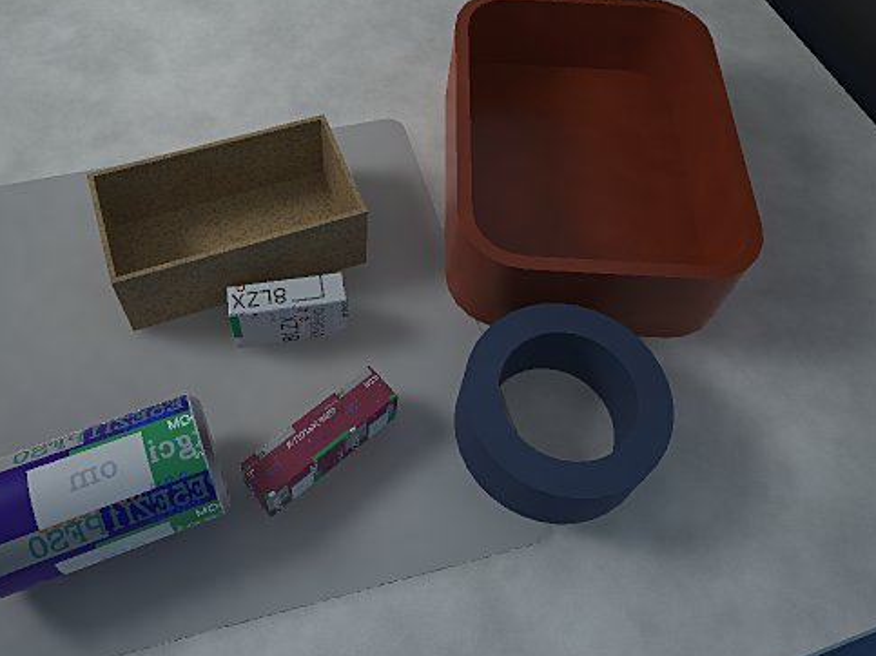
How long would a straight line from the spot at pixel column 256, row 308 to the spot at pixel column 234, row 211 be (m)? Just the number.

0.11

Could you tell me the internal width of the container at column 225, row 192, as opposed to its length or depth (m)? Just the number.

0.08

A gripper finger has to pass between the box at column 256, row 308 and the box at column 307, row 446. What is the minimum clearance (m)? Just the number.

0.04

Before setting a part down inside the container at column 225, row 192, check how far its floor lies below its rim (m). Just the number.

0.05

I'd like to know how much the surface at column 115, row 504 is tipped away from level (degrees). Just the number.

37

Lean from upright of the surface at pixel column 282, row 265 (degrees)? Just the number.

0

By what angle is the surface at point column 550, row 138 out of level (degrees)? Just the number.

0

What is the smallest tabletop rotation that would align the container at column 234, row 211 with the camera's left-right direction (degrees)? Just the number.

23

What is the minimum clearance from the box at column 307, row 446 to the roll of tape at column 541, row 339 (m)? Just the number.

0.03

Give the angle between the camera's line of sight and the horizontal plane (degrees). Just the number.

61

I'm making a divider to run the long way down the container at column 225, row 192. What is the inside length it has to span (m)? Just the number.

0.15

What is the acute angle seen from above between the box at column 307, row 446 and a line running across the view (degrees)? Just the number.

43

